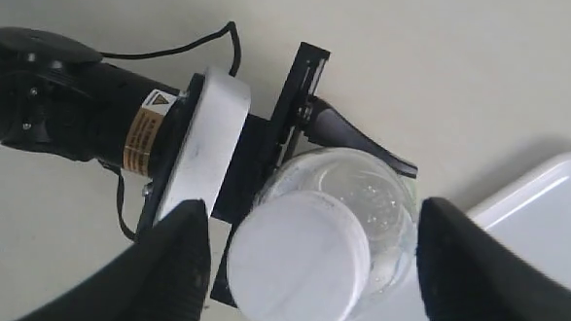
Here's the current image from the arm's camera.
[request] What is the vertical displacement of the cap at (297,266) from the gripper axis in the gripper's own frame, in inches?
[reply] Down 0.6 in.
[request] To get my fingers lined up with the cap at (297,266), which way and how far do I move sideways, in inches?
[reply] Left 0.2 in.
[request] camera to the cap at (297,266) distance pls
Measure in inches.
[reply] ~5.2 in.
